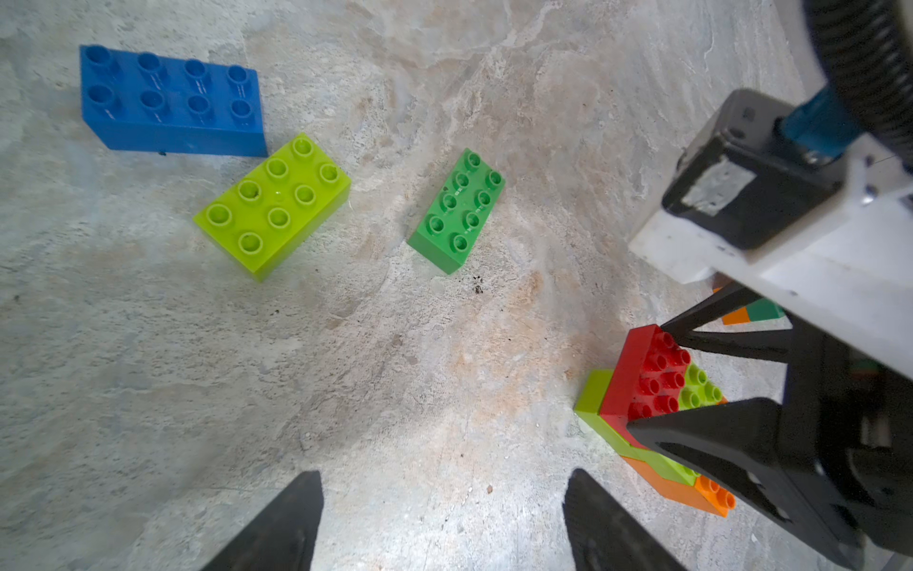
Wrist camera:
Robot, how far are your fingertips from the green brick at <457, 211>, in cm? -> 12.6 cm
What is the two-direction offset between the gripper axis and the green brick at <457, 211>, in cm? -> right by 0.8 cm, up by 4.8 cm
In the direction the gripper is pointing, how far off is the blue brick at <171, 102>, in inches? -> 3.6 in
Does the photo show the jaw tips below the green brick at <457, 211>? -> yes
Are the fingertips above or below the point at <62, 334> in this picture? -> below
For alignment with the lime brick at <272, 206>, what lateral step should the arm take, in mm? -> left by 76 mm
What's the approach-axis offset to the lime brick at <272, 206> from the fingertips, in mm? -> 81 mm
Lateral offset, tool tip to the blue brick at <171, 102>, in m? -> left by 0.114 m
